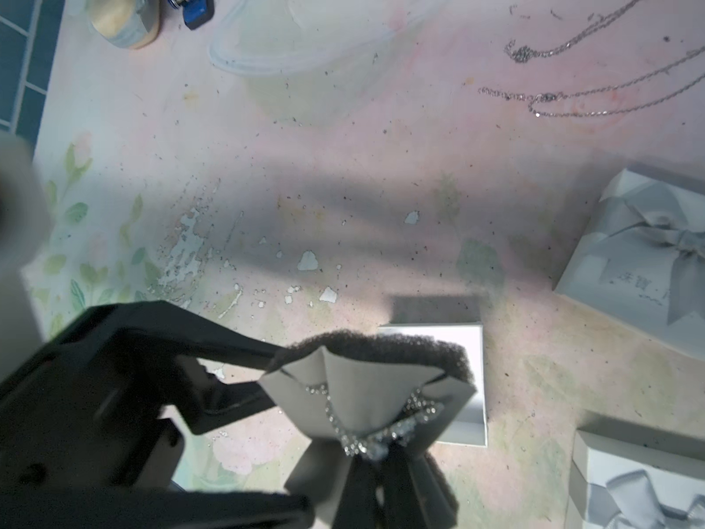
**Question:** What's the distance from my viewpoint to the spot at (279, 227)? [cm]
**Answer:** 28.8 cm.

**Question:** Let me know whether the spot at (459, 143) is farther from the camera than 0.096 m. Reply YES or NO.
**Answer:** YES.

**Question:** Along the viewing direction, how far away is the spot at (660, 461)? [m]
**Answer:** 0.154 m.

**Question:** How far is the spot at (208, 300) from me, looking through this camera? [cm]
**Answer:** 31.6 cm.

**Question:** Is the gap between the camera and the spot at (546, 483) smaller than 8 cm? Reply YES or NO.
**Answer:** NO.

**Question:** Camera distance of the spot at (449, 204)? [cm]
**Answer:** 22.8 cm.

